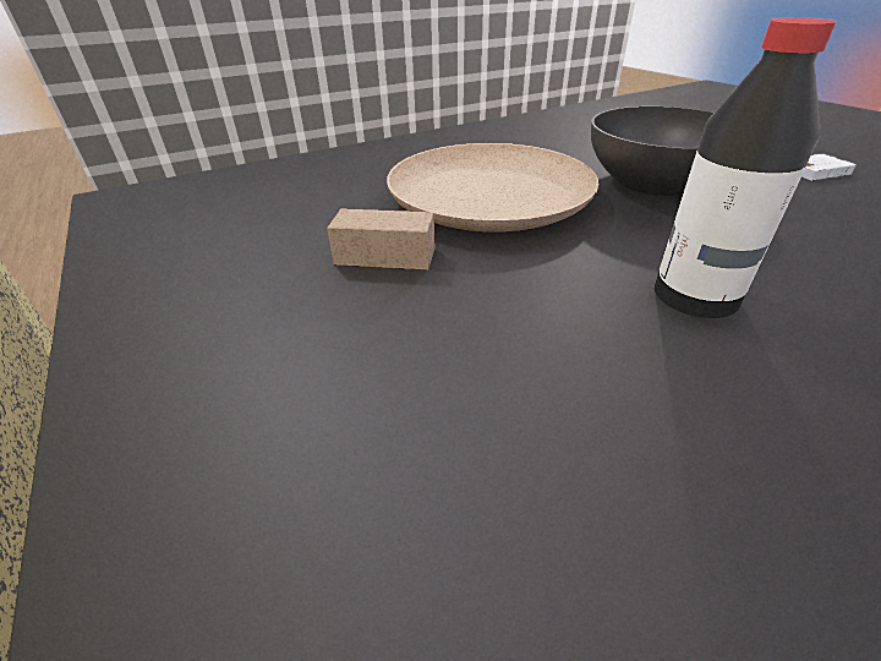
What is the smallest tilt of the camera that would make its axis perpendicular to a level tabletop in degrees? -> 51
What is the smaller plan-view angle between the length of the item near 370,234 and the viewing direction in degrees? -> 81
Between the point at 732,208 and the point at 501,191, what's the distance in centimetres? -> 26.9
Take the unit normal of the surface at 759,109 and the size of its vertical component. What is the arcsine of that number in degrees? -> 26
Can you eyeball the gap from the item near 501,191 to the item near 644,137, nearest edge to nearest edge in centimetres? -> 1.5
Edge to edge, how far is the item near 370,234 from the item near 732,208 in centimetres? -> 18.3
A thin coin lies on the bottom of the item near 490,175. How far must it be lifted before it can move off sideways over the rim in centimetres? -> 2.2
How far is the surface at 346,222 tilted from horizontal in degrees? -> 1
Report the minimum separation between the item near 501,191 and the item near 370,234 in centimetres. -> 1.9
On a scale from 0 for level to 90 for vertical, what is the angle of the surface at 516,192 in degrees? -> 0
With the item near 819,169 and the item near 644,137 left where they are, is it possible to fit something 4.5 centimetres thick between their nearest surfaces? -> Yep
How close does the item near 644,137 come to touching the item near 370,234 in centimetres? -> 21.6
